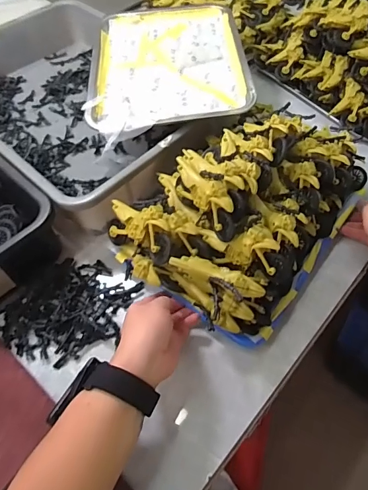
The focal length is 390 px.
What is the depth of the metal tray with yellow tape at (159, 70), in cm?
69.3
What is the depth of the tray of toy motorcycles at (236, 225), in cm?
52.5
